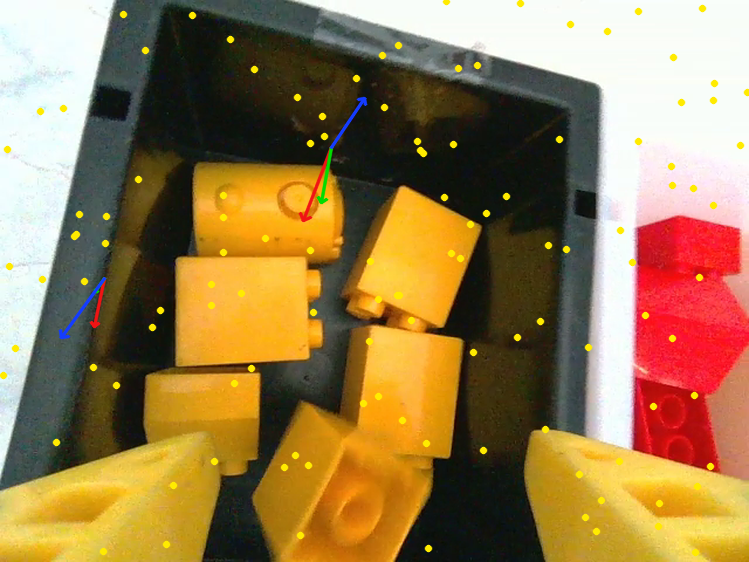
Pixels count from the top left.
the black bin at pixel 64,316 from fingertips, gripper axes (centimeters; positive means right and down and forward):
-6.3, -2.5, 1.3
